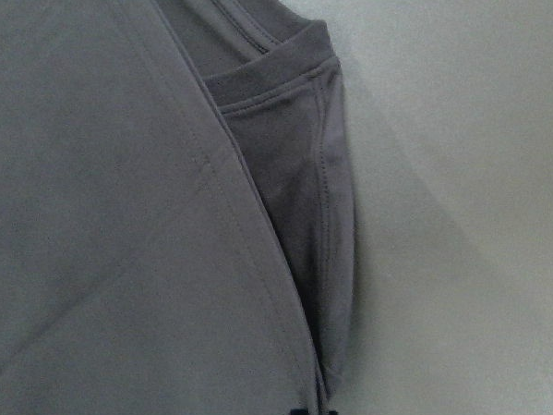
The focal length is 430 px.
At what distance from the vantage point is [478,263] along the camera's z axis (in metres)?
0.19

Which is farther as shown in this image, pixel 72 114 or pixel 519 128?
pixel 72 114

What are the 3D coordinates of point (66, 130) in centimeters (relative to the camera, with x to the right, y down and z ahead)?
(-11.7, -4.3, 23.9)

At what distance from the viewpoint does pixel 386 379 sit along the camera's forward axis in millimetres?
199

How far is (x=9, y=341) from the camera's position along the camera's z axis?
0.787 ft

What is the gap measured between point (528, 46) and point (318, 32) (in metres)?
0.09

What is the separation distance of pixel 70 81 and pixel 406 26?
17.9 centimetres

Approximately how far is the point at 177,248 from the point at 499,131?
16.2cm

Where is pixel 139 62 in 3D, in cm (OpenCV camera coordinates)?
(-7.2, -7.6, 22.4)

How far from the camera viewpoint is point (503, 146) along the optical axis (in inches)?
7.50

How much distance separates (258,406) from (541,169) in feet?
0.55

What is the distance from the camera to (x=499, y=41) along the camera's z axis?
191mm

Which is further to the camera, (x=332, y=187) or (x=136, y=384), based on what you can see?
(x=136, y=384)

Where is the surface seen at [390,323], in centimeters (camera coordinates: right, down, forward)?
(5.3, 5.4, 19.9)

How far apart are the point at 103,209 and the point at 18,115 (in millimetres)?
76

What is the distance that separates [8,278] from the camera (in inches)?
9.67

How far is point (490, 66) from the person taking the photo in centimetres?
19.2

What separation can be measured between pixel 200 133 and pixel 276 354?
113mm

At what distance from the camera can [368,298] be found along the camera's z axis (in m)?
0.20

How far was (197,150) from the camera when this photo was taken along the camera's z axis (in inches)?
8.47
